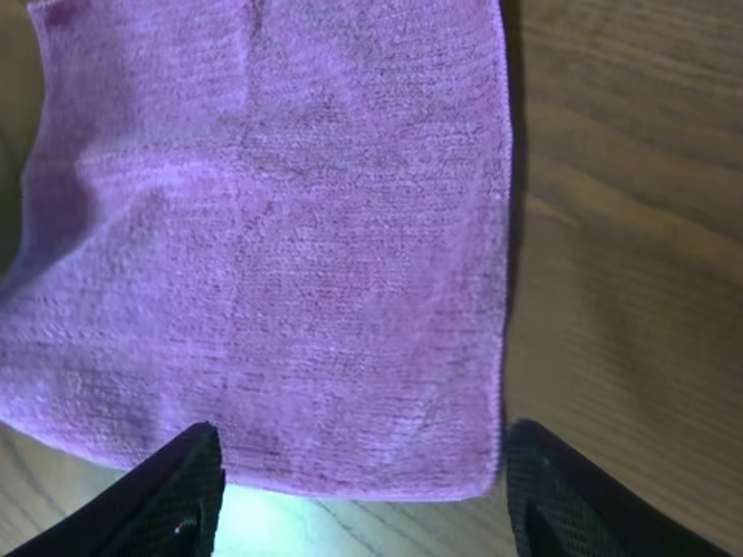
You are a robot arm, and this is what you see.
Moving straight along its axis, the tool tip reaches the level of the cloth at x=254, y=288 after 16.1 cm.
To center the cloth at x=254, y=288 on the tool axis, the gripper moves 5.4 cm to the left and 4.2 cm down.
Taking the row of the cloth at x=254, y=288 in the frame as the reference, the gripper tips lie below it.
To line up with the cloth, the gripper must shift left.
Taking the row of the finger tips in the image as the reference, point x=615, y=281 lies above it.
